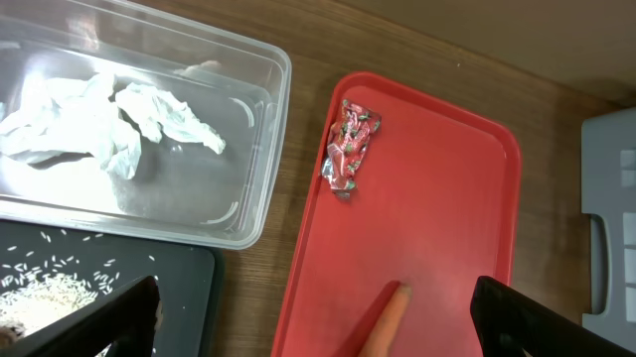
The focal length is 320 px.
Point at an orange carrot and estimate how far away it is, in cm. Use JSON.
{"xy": [374, 340], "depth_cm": 36.2}
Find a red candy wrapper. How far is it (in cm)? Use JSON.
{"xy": [352, 129], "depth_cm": 40.0}
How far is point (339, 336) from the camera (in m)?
0.369
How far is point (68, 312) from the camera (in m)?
0.299
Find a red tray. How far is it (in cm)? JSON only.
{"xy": [420, 232], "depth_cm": 42.1}
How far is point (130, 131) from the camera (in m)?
0.314
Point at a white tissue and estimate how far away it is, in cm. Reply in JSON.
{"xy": [157, 112], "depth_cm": 32.0}
